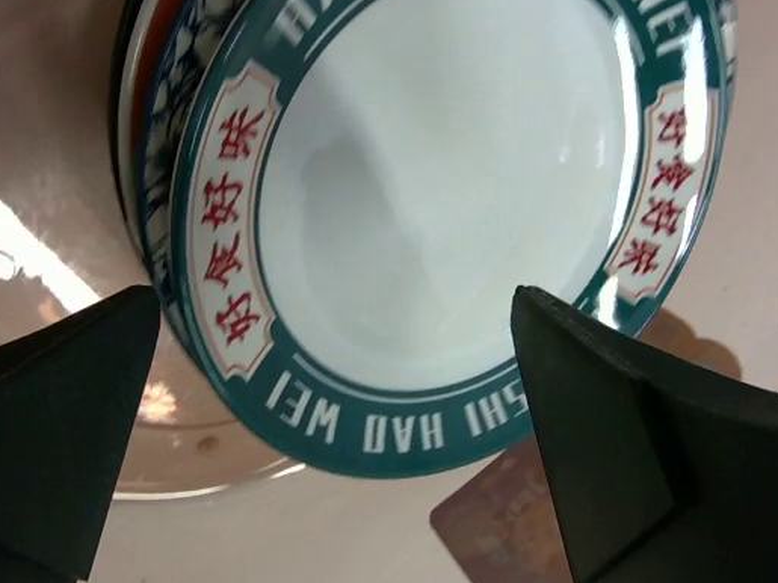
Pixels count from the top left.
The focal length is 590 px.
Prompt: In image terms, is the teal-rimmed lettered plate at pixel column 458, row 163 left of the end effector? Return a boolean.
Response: False

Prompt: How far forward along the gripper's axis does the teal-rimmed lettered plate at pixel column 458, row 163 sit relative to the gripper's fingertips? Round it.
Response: 0.06 m.

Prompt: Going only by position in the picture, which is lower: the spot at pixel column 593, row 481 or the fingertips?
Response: The spot at pixel column 593, row 481.

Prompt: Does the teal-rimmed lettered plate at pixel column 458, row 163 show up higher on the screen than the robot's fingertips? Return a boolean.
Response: True.

